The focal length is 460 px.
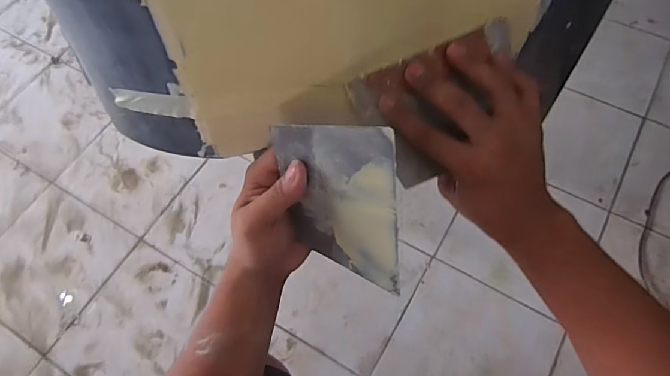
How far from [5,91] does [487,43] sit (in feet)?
4.481

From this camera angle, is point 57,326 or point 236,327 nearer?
point 236,327

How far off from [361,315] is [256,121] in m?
0.700

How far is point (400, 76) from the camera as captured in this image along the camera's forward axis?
358 millimetres

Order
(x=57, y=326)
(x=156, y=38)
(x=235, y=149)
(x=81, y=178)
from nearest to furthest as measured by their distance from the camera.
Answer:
(x=156, y=38), (x=235, y=149), (x=57, y=326), (x=81, y=178)

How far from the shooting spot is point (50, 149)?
3.791 ft

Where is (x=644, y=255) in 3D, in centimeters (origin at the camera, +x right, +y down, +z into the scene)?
(68.2, 14.8, 100.8)

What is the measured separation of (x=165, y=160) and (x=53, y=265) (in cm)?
33.6

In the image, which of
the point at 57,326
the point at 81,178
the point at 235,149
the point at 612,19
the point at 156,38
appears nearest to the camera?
the point at 156,38

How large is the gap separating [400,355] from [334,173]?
703 mm

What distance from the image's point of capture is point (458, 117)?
33.7cm

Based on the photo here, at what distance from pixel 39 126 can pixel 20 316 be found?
498 mm

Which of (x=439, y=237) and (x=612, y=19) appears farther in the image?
(x=612, y=19)

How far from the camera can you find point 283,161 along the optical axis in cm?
33.9

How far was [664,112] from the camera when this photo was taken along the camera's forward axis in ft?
3.944

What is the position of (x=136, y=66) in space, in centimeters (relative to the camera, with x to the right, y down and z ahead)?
(-12.9, -7.9, 29.7)

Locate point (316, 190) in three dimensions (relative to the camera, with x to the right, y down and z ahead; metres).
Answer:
(-0.013, 0.002, 0.337)

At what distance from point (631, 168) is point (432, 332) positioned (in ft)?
2.173

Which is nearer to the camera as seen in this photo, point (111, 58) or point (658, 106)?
point (111, 58)

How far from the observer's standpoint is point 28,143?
117.2 cm

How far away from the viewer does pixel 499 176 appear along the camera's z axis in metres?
0.336

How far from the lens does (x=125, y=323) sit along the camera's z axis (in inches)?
37.50

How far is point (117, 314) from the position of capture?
0.961 m
